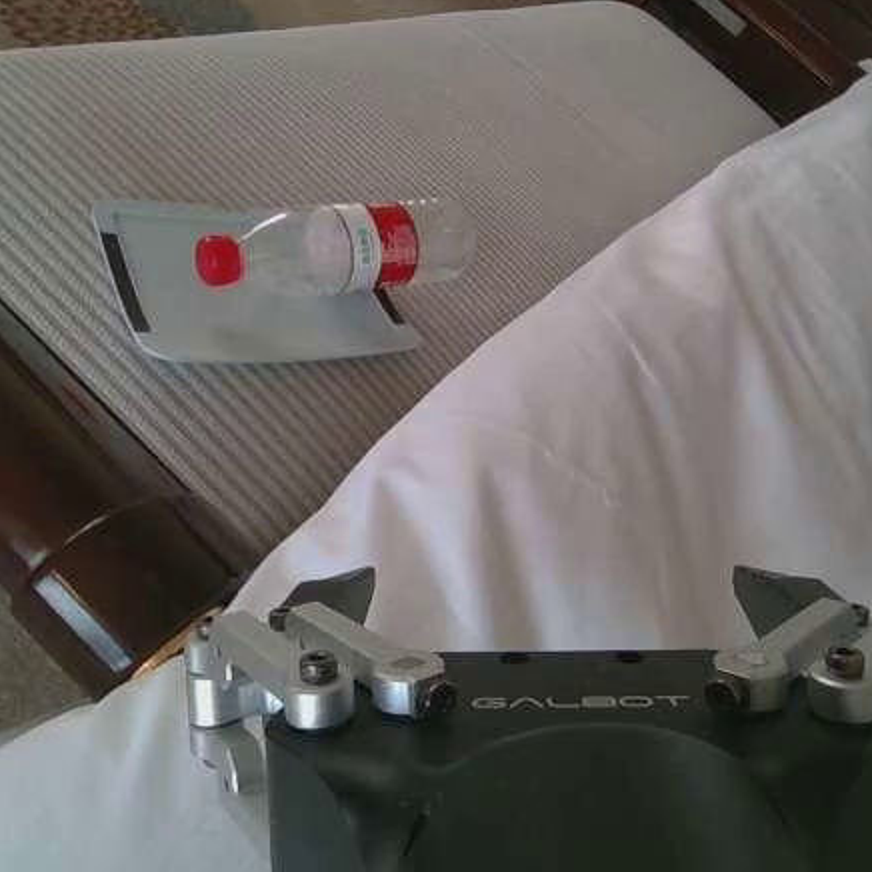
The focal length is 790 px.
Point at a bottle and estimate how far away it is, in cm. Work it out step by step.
Position in the image: (313, 251)
Edges: (332, 205), (338, 292)
Size in the image = √((338 - 332)² + (292 - 205)²) = 87 px
True size ≈ 6.1 cm
Depth = focal length · true size / size in the image = 790 · 6.1 / 87 = 55.4 cm
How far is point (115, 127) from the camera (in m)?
0.591
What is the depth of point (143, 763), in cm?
19.3
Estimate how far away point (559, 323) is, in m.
0.414
